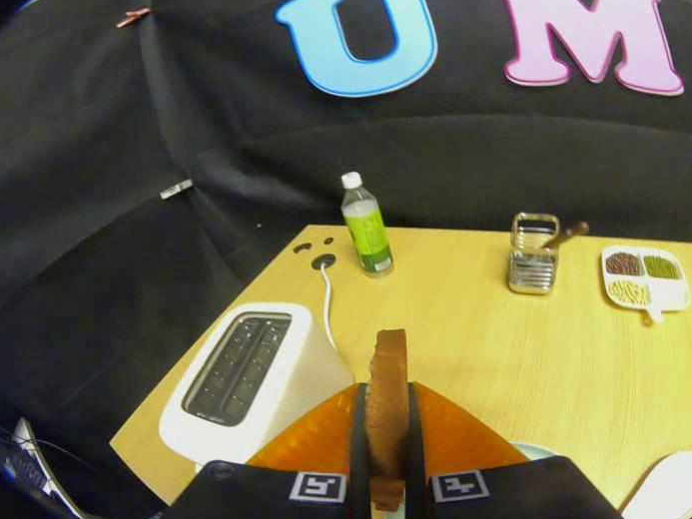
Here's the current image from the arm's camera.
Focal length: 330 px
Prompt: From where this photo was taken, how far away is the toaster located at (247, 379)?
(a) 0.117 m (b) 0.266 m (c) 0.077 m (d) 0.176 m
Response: (b)

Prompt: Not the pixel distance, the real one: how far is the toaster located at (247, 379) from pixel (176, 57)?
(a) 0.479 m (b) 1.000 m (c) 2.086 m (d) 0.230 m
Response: (b)

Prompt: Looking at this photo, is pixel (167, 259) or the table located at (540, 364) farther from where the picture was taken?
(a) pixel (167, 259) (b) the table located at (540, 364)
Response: (a)

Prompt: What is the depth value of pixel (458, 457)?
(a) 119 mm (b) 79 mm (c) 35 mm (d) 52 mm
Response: (b)

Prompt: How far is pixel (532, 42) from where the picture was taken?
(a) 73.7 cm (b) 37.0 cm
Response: (b)

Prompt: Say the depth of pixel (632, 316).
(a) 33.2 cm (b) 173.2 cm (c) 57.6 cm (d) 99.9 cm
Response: (a)

